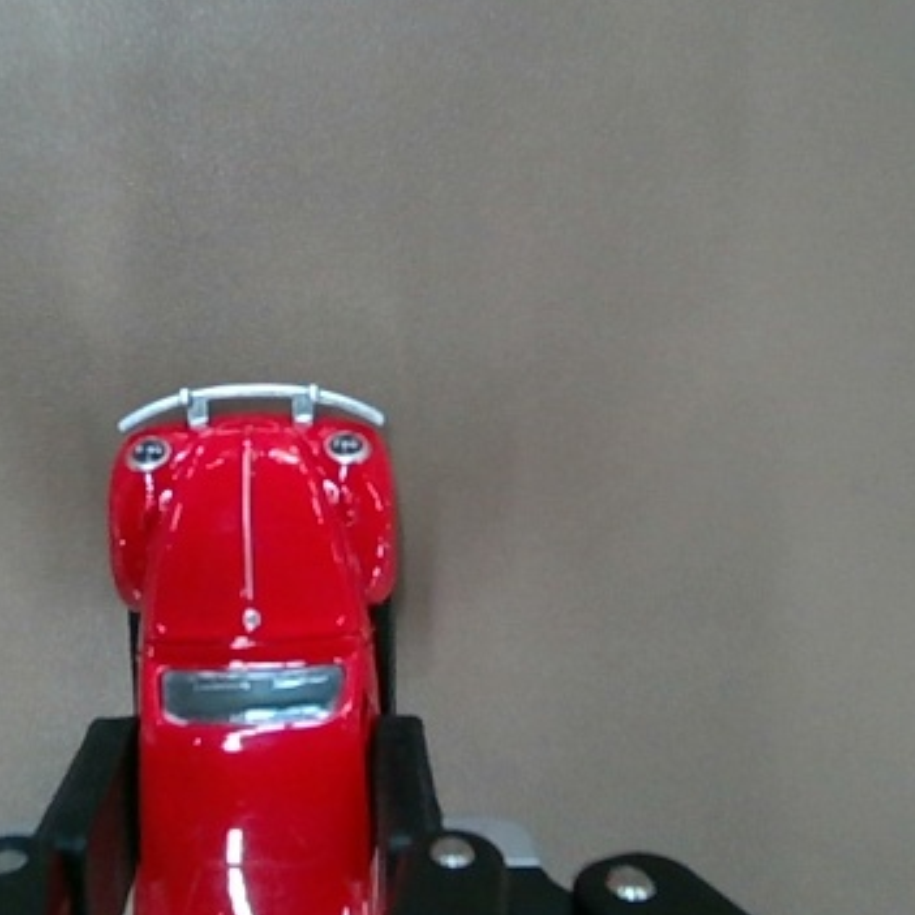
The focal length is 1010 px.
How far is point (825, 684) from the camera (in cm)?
17.3
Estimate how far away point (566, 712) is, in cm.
17.2
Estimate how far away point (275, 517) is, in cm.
13.9
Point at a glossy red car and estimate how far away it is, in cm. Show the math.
Location: (251, 517)
Endpoints: (139, 694), (381, 694)
Size in the image = 381 - 139 = 242 px
Physical size ≈ 3.4 cm
Distance = focal length × physical size / size in the image = 1010 × 3.4 / 242 = 14.2 cm
